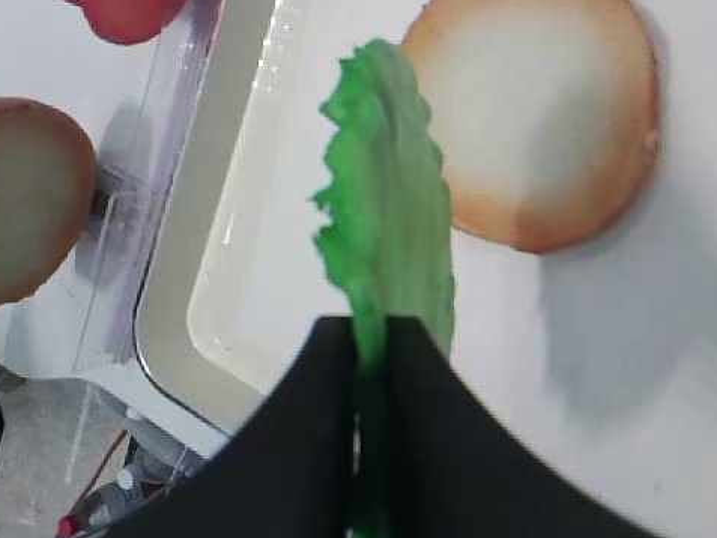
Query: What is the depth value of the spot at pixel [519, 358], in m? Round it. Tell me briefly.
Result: Roughly 0.28 metres from the viewpoint.
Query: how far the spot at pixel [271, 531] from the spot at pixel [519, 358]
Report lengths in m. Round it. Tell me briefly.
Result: Somewhere around 0.22 metres.
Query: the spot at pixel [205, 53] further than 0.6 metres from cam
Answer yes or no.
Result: No
